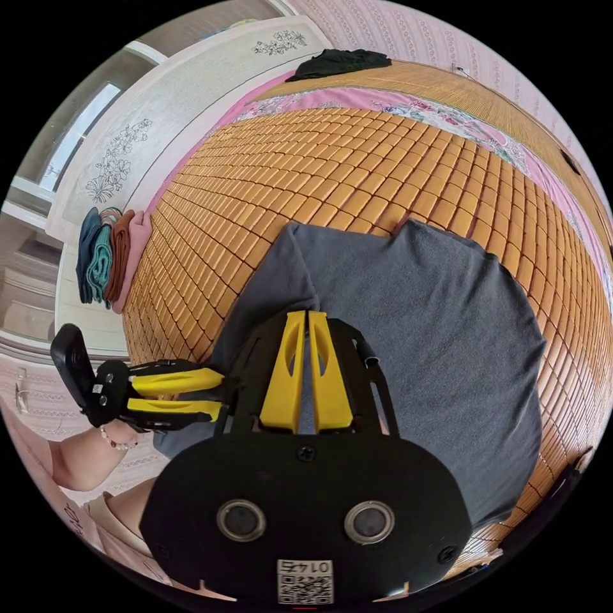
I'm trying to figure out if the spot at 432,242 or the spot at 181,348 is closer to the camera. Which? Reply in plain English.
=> The spot at 432,242.
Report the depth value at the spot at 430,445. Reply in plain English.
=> I'd say 12.3 cm.
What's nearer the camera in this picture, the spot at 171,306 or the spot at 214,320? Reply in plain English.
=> The spot at 214,320 is closer to the camera.
